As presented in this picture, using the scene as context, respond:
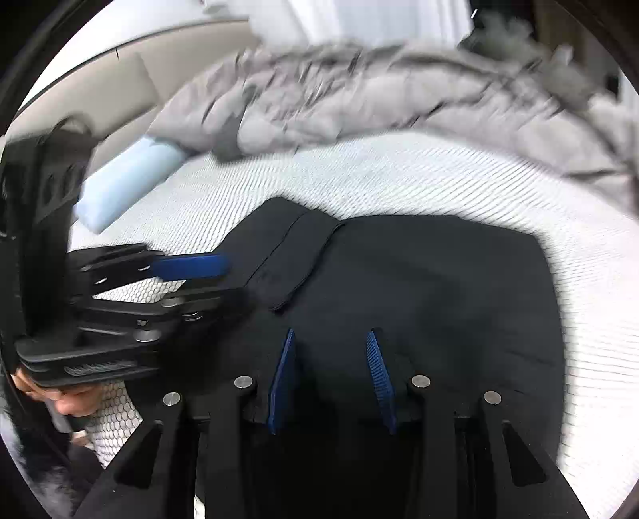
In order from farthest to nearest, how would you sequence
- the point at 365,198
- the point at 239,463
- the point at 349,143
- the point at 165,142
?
the point at 165,142
the point at 349,143
the point at 365,198
the point at 239,463

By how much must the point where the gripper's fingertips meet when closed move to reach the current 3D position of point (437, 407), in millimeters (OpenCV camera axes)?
(32, 3, -69)

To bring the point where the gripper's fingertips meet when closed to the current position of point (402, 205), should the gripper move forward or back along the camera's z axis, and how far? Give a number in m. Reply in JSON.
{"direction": "forward", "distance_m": 0.133}

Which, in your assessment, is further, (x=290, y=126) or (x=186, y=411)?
(x=290, y=126)

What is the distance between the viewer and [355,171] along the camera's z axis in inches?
13.46

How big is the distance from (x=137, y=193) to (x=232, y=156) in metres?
0.363

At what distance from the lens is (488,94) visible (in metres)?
0.326

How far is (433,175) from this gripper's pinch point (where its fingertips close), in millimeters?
281

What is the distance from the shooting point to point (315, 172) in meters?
0.363

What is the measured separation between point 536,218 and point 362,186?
0.754ft

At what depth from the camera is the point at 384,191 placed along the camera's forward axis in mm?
289

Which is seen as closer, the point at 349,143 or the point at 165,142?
the point at 349,143

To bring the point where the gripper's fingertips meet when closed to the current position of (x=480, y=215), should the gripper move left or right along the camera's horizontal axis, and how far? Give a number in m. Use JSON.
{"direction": "right", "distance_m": 0.168}

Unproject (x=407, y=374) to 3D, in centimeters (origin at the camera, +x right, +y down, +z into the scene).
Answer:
(2.8, 3.6, 7.9)

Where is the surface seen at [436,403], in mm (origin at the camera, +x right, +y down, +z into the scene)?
(33, 39, 62)

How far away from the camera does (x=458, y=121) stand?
37.1 cm

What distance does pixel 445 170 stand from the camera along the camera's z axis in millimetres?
304

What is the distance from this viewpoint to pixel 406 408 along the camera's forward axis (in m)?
0.066

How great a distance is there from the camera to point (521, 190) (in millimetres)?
249

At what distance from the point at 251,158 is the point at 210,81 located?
18.68 inches

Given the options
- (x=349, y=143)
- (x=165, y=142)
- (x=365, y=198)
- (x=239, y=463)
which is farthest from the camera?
(x=165, y=142)

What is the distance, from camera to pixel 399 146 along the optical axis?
1.245 feet

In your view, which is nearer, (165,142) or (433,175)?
(433,175)

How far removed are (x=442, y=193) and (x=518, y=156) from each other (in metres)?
0.248

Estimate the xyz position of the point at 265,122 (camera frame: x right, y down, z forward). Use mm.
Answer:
(-138, -335, 457)

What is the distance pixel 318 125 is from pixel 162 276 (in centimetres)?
45.0

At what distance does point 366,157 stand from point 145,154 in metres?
0.690
